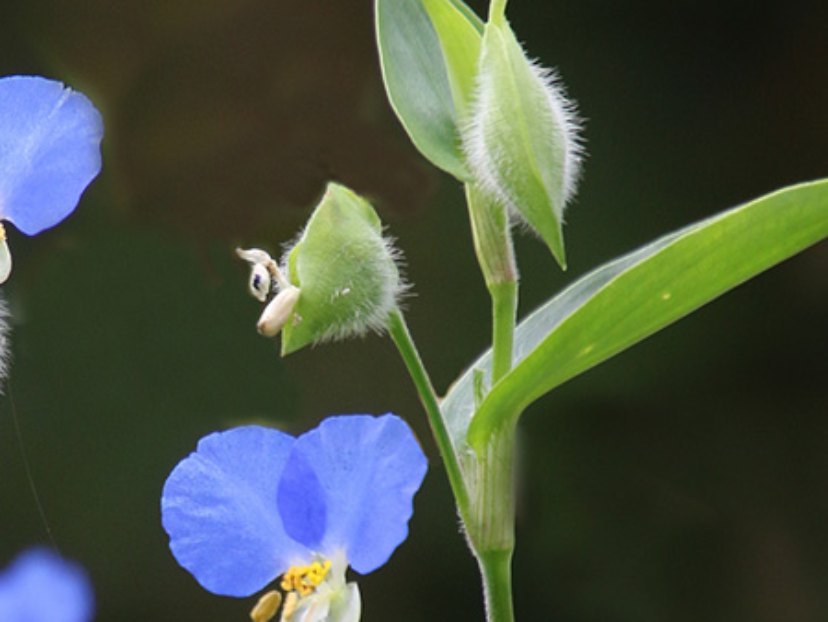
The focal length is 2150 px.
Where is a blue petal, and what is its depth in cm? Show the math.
Pixel: (230, 510)
Edges: (229, 595), (232, 429)
Span in pixels = √((232 − 229)² + (595 − 429)²) = 166 px
Physical span ≈ 1.4 cm
Distance = focal length × physical span / span in pixels = 2150 × 1.4 / 166 = 18.1 cm
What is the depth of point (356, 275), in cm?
18.2
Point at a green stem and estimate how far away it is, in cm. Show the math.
Pixel: (429, 407)
Edges: (394, 310), (466, 510)
Span in pixels = √((466 − 394)² + (510 − 310)²) = 213 px
Physical span ≈ 1.8 cm
Distance = focal length × physical span / span in pixels = 2150 × 1.8 / 213 = 18.2 cm
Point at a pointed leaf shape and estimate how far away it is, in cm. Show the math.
Pixel: (523, 137)
Edges: (492, 21), (560, 265)
Span in pixels = √((560 − 492)² + (265 − 21)²) = 253 px
Physical span ≈ 2.2 cm
Distance = focal length × physical span / span in pixels = 2150 × 2.2 / 253 = 18.7 cm
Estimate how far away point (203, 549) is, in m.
0.18
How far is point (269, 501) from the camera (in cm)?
17.7
